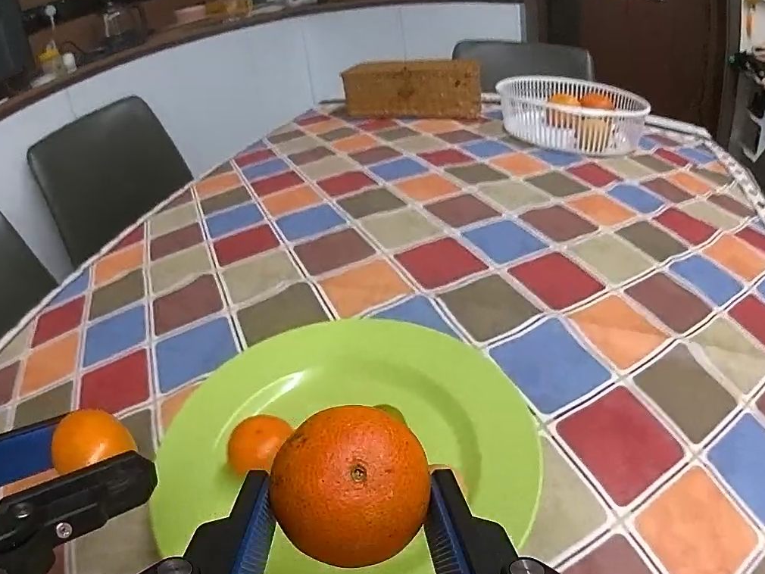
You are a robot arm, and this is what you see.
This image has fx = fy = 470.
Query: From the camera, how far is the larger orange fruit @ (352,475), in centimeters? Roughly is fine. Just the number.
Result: 10
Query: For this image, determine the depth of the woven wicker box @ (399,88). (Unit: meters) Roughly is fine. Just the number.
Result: 0.75
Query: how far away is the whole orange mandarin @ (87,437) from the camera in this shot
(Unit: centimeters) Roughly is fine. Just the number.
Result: 14
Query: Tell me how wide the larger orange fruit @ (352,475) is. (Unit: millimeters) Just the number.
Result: 39
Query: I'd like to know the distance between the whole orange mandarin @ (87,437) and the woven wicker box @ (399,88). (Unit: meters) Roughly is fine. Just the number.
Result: 0.81
